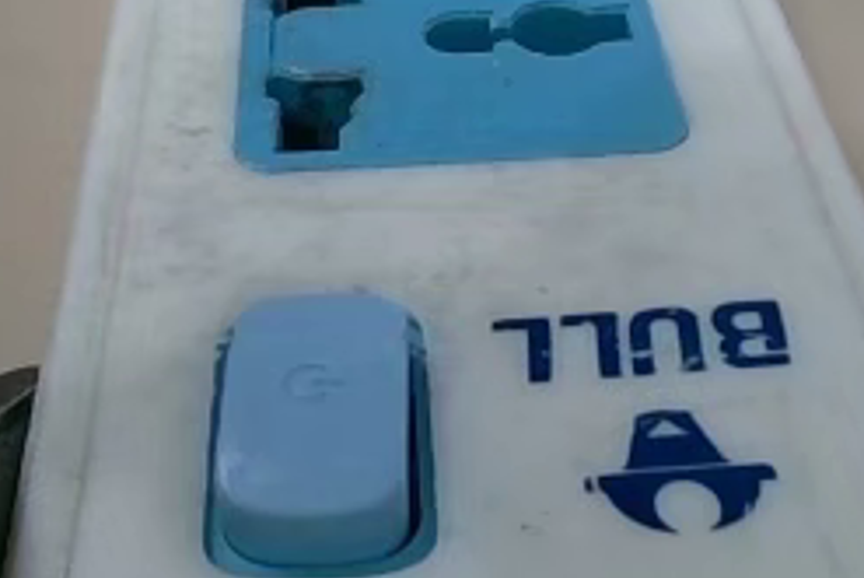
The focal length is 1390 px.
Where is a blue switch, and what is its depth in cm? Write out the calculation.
Pixel: (323, 373)
Edge pixels: (215, 434), (421, 434)
Size in pixels = 421 - 215 = 206 px
Actual size: about 1.1 cm
Depth = focal length * actual size / size in pixels = 1390 * 1.1 / 206 = 7.4 cm
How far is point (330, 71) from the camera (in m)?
0.100
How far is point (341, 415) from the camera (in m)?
0.072
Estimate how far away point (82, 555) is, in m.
0.070
